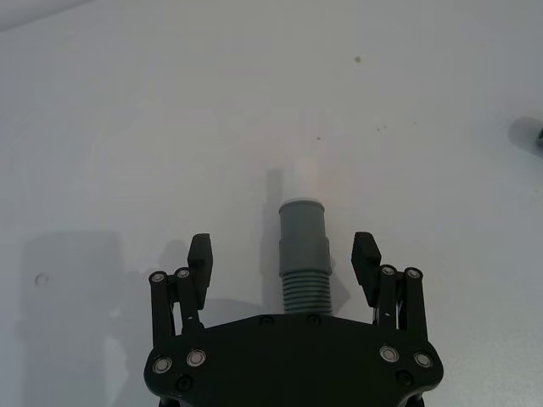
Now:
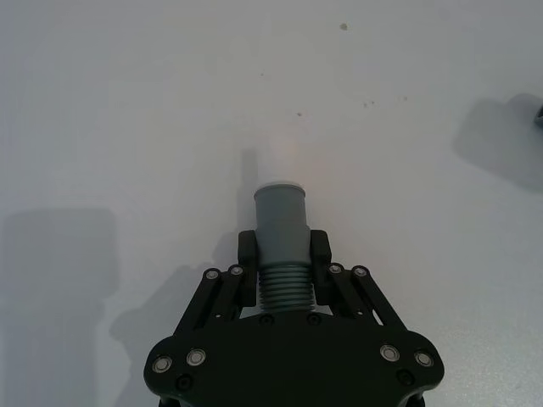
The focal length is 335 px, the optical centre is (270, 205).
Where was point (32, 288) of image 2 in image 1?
[86, 290]
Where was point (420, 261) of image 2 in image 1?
[430, 270]
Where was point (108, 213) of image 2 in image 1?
[150, 225]
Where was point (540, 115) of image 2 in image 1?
[540, 137]
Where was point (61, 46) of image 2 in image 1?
[110, 81]
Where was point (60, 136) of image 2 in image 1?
[109, 158]
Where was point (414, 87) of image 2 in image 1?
[422, 112]
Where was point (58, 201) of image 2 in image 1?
[107, 215]
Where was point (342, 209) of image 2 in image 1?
[358, 223]
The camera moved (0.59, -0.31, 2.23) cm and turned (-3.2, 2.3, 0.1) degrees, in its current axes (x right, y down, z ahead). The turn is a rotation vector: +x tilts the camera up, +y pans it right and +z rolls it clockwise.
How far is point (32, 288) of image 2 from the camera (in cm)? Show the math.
Same point in image 1: (86, 290)
Lens distortion: small
Without the rotation = (86, 290) rotated by (3.2, -2.3, -0.1) degrees = (71, 272)
Parallax in x = 71 - 32 = 39 px
Pixels from centre = 71 - 270 = -199 px
Depth = (focal length · move right - pixels from centre · move ahead) / parallax = (335 · 0.59 - (-199) · 2.23) / 39 = (197.65 - (-443.77)) / 39 = 641.42 / 39 = 16.4 cm
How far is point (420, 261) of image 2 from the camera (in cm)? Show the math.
Same point in image 1: (430, 270)
Lens distortion: small
Without the rotation = (430, 270) rotated by (3.2, -2.3, -0.1) degrees = (413, 250)
Parallax in y = 250 - 261 = -11 px
Pixels from centre = 250 - 205 = 45 px
Depth = (focal length · move down - pixels from centre · move ahead) / parallax = (335 · (-0.31) - 45 · 2.23) / (-11) = (-103.85 - 100.35) / (-11) = -204.2 / (-11) = 18.6 cm
